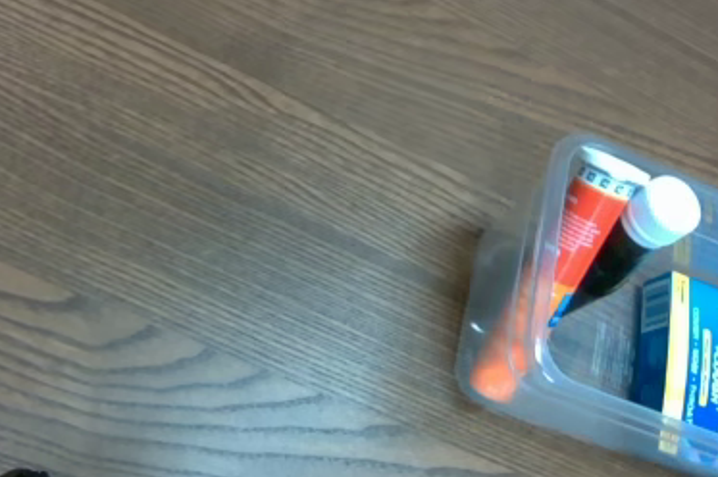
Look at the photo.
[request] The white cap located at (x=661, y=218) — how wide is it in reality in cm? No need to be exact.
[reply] About 3 centimetres.
